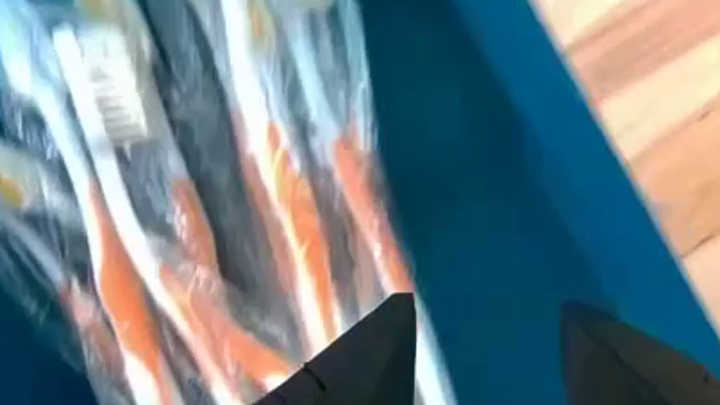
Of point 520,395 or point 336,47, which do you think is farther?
point 520,395

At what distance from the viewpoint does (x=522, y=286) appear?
0.634 feet

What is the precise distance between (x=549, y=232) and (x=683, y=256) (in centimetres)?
4.9

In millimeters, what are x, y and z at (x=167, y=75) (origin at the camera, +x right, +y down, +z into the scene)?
(-53, -35, 170)

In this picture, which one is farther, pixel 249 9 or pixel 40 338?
pixel 40 338

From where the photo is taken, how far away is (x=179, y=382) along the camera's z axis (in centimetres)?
18.1

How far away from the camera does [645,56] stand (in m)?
0.18

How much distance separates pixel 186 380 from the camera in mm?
182

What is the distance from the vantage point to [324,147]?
17.2 cm

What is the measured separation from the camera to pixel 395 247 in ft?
0.59

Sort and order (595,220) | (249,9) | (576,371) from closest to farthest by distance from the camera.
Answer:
(576,371) < (249,9) < (595,220)

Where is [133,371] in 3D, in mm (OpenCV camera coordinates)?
(-67, 51, 181)

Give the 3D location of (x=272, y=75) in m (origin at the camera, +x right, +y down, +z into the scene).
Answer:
(-0.024, -0.035, 0.167)

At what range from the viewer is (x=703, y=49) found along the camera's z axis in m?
0.17

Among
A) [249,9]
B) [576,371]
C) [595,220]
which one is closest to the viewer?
[576,371]

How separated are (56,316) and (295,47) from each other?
11.4 cm

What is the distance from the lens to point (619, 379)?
7.4 centimetres

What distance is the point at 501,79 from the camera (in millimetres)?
179

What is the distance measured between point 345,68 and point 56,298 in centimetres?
11.5

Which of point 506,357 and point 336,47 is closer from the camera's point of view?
point 336,47

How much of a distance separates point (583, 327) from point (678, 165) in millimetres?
123

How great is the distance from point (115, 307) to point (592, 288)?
151mm

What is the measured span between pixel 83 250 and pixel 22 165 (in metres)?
0.03
